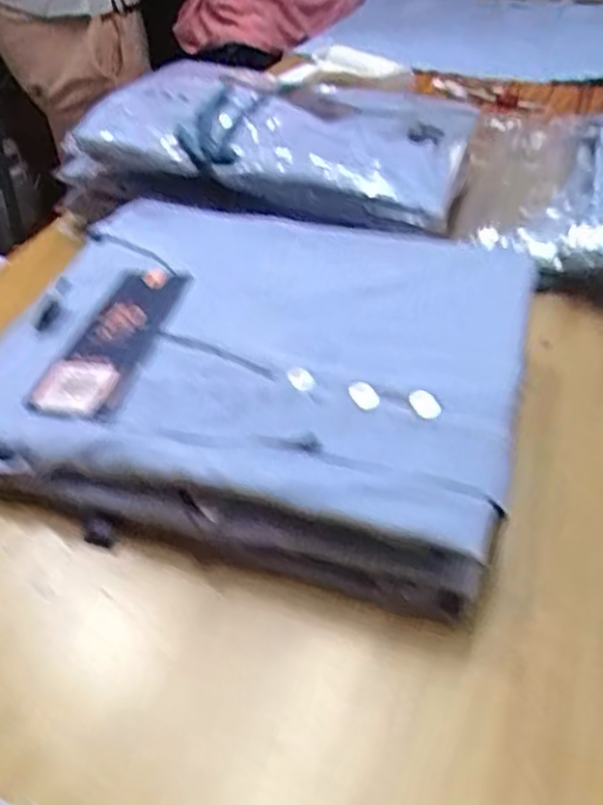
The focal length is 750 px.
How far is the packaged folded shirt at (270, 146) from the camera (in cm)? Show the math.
Endpoints: (72, 130), (460, 178)
Physical size ≈ 28.9 cm
Size in the image = √((460 − 72)² + (178 − 130)²) = 391 px
Depth = focal length × physical size / size in the image = 750 × 28.9 / 391 = 55.4 cm
